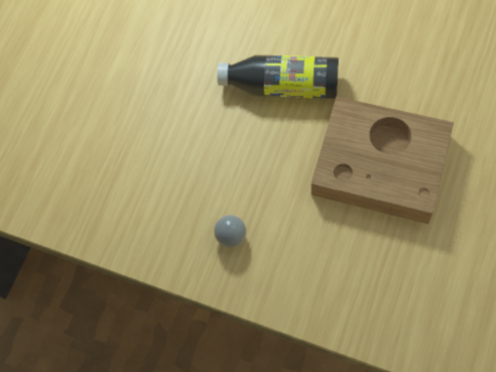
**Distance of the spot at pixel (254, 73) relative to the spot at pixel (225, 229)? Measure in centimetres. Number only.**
20.9

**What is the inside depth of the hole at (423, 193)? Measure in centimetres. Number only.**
0.3

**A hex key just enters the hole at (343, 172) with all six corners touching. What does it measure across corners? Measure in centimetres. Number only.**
2.3

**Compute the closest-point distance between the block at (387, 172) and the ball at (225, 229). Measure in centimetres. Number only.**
9.3

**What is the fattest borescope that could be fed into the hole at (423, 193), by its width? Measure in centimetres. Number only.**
1.3

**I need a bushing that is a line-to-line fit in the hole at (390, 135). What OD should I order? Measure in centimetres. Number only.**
5.1

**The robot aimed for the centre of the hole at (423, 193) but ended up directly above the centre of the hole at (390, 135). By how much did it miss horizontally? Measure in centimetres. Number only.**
8.4

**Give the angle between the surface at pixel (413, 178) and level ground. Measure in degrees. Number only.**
0

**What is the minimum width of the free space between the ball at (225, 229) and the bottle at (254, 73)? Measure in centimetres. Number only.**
16.8

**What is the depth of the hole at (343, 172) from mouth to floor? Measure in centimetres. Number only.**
0.8

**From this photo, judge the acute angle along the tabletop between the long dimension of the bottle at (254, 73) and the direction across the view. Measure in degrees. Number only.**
5

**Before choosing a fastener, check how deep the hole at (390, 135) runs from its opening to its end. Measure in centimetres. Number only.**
2.5

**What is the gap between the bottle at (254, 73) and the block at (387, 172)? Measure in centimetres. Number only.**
0.5

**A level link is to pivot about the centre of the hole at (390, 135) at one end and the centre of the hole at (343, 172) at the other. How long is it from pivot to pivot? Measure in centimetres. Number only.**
7.6

